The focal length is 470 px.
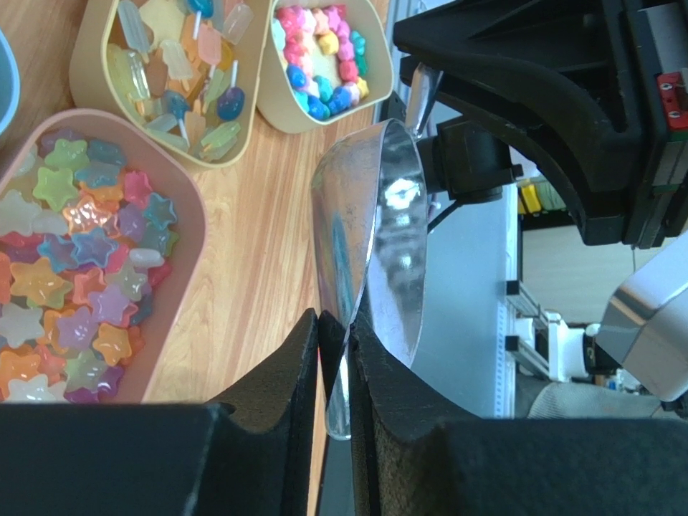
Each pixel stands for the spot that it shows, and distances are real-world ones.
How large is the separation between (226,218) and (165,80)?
0.10m

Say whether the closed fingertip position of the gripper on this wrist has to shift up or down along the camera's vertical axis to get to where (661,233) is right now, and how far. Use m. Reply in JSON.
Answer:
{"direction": "up", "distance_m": 0.029}

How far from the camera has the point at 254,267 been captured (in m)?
0.36

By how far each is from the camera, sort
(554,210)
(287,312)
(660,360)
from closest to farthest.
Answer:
(660,360) < (287,312) < (554,210)

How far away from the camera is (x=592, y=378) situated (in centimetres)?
104.0

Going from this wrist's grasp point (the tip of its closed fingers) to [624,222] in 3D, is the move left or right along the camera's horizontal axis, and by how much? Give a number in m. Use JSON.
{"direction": "right", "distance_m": 0.099}

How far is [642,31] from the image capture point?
0.460 feet

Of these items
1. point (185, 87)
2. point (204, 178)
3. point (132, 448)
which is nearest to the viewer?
point (132, 448)

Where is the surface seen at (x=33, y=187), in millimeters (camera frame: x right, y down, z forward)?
(-147, -33, 215)

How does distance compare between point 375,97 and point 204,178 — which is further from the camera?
point 375,97

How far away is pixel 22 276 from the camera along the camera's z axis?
0.21 metres

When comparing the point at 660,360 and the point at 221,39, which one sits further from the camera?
the point at 221,39

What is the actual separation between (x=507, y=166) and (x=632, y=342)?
0.35 meters

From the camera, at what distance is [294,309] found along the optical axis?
1.291 ft

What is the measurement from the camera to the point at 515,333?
36.50 inches

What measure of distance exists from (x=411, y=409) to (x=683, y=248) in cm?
8.6

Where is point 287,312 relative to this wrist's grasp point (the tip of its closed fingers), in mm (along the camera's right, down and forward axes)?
(-44, 25, 237)

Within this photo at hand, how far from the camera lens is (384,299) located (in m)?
0.17

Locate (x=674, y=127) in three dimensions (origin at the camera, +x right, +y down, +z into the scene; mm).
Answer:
(88, -35, 125)

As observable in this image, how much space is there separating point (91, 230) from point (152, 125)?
0.08m

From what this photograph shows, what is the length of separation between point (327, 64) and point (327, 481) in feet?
1.28

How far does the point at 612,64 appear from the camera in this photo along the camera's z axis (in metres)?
0.14

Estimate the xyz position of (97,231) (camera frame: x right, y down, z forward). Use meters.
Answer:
(-0.128, -0.014, 0.238)

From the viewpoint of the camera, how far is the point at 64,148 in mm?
228

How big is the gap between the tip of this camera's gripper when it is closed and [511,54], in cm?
11.6

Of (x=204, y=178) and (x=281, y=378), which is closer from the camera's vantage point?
(x=281, y=378)

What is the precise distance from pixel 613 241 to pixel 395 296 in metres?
0.08
